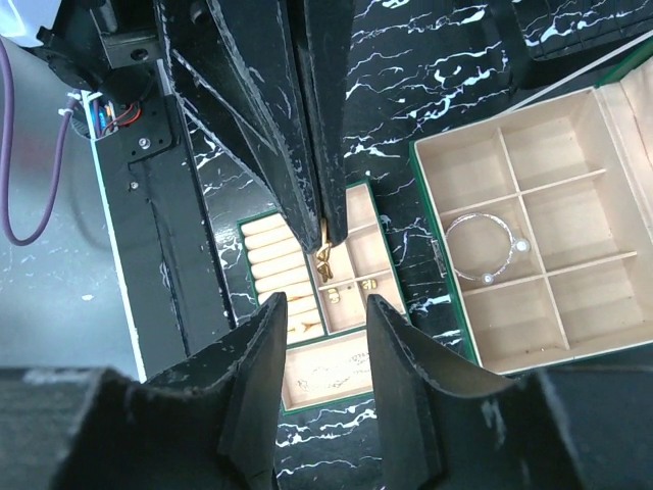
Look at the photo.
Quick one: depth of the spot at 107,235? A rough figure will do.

Roughly 20in

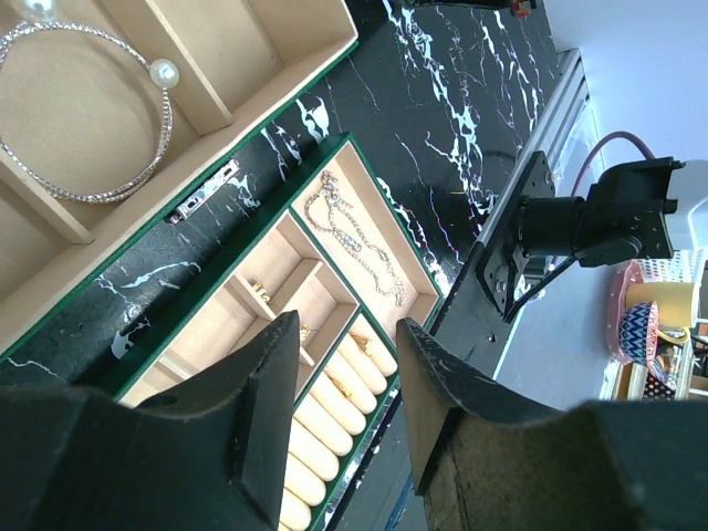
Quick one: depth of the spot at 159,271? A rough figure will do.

Roughly 8in

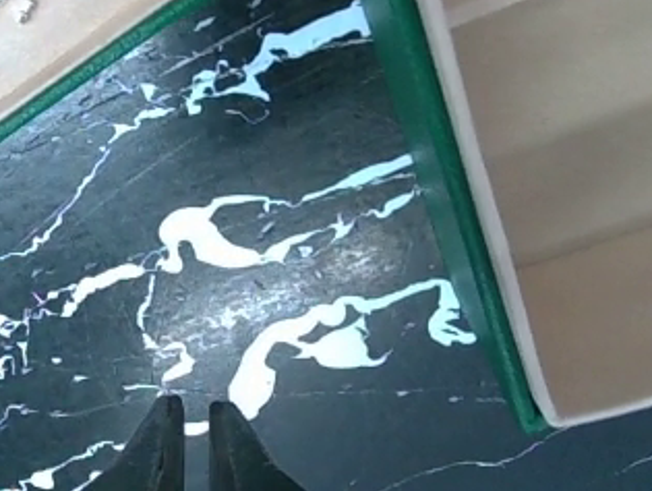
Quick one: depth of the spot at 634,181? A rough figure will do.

Roughly 8in

